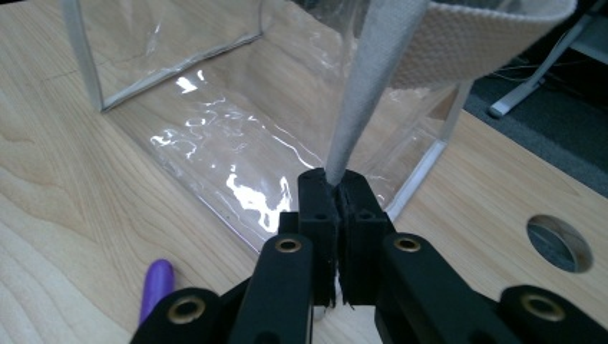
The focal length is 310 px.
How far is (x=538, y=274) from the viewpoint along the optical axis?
22.1cm

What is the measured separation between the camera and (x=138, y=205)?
0.701ft

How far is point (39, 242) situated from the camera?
0.190 m

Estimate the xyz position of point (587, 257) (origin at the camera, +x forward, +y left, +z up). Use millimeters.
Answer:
(236, -216, -65)

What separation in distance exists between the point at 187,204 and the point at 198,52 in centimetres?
18.9

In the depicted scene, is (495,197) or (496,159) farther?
(496,159)

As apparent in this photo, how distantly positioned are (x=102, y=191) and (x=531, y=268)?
0.310 metres

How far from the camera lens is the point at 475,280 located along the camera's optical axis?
0.696ft

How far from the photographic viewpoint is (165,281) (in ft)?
0.569

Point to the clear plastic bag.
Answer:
(214, 144)

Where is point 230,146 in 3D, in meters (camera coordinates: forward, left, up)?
(0.256, 0.060, 0.021)

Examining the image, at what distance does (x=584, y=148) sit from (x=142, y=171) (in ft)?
5.777

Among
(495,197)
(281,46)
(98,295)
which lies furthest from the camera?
(281,46)

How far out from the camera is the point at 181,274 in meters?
0.189

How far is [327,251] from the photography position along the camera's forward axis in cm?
7.8

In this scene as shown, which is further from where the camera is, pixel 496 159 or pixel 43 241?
pixel 496 159

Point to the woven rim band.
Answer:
[486,36]

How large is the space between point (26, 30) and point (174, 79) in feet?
0.546

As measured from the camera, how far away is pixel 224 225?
21.2 cm
